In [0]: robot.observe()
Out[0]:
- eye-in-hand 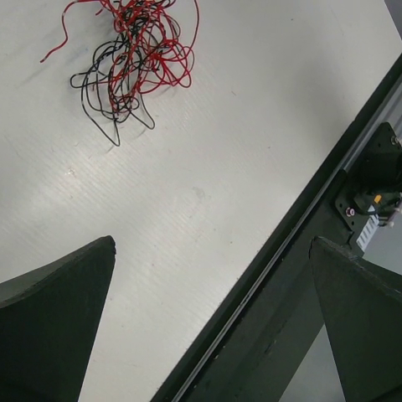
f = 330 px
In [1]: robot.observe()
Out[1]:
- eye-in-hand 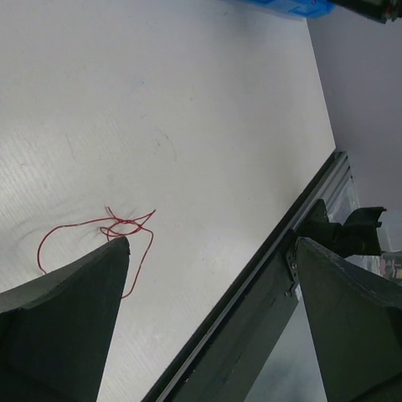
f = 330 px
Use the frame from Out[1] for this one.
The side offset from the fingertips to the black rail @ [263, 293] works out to 8.2 cm to the right.
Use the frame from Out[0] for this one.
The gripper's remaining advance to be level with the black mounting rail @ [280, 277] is 12.5 cm.
